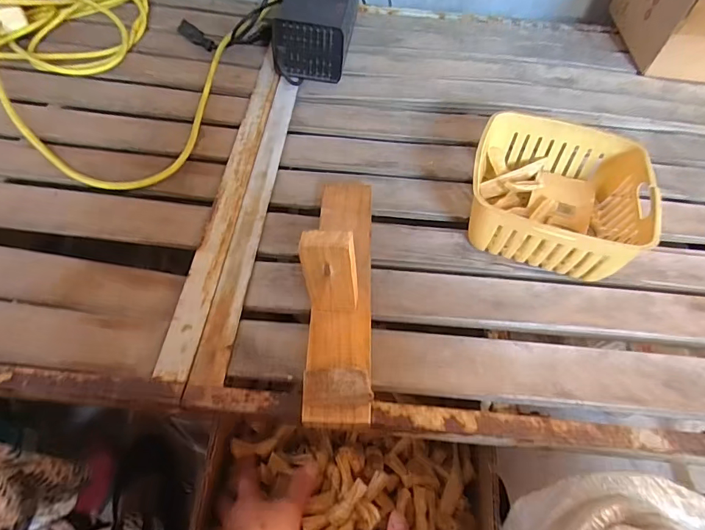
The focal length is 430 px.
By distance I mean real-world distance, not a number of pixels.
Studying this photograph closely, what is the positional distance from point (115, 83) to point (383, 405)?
0.61m

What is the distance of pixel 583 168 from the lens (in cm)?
53.9

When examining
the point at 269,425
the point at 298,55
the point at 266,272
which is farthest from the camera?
the point at 298,55

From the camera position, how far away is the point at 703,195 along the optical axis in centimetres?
56.9

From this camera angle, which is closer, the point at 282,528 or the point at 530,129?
the point at 282,528

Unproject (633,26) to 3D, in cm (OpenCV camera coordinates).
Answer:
(49.4, -41.9, 75.8)

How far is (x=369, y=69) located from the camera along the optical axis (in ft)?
2.27

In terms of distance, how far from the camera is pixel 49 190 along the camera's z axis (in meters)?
0.52

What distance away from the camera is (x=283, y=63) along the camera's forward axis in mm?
648

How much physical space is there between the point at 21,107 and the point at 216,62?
27.0cm

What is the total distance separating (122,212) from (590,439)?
0.55 m

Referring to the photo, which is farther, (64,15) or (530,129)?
(64,15)

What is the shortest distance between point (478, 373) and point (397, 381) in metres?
0.08

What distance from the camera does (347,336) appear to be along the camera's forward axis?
0.41 metres

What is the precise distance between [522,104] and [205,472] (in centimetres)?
64.5

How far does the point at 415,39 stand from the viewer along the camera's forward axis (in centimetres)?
75.3

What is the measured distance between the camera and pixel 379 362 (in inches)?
16.28

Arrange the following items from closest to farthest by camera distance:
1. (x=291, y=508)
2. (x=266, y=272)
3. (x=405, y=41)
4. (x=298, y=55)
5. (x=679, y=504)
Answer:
(x=679, y=504), (x=291, y=508), (x=266, y=272), (x=298, y=55), (x=405, y=41)

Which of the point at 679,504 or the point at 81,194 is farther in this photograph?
the point at 81,194

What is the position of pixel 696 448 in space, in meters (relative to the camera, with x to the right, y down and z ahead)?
(0.305, 0.162, 0.382)

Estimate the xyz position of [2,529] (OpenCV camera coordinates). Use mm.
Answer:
(-286, 215, 352)

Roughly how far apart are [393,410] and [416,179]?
302 millimetres

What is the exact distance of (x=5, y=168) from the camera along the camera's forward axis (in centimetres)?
53.3
